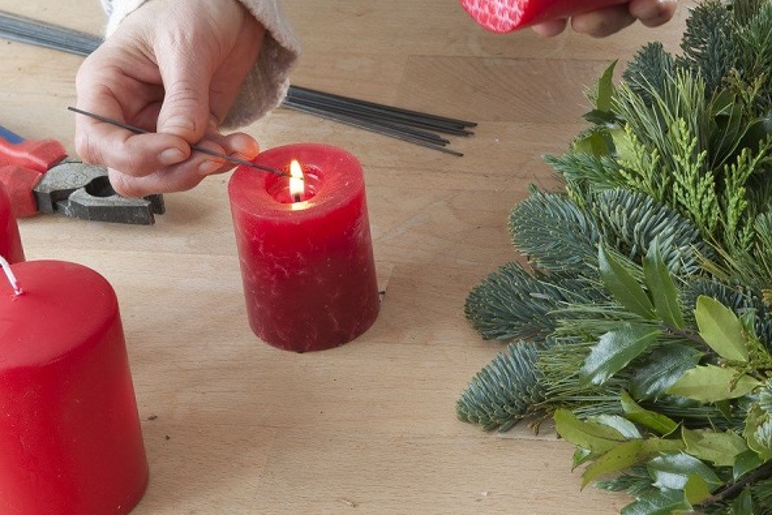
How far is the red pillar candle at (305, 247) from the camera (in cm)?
79.8
